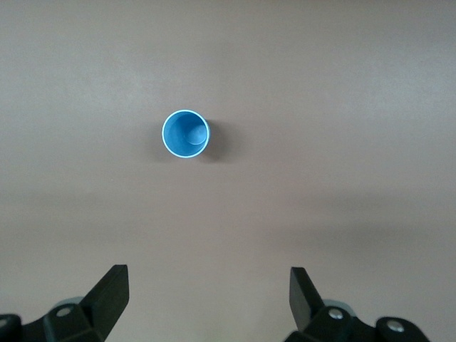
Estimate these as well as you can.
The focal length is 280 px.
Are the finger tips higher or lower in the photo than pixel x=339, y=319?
Higher
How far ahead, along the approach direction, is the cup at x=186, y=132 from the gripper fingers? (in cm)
40.8 cm
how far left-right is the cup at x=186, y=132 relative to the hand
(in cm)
7.3 cm left
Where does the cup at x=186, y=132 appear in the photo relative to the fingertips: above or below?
Above
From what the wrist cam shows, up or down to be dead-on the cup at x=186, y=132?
Up
